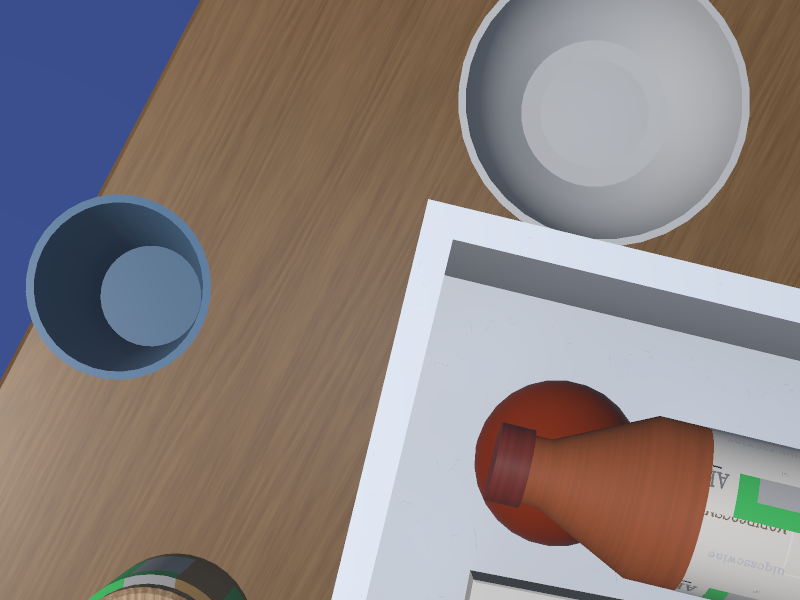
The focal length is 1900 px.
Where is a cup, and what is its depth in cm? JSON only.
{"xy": [118, 286], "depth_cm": 80.1}
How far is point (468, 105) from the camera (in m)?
0.769
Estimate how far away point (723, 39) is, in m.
0.769
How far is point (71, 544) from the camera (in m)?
0.801
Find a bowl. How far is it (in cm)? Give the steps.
Position in the image: (604, 112)
Opposite edges: (460, 123), (747, 123)
Size in pixels = 747 - 460 = 287 px
Actual size ≈ 11.6 cm
Distance = focal length × actual size / size in pixels = 1900 × 11.6 / 287 = 76.8 cm
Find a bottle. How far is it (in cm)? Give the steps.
Position in the image: (665, 503)
Opposite edges: (633, 580), (671, 419)
Size in pixels = √((671 - 633)² + (580 - 419)²) = 165 px
Actual size ≈ 6.1 cm
Distance = focal length × actual size / size in pixels = 1900 × 6.1 / 165 = 70.2 cm
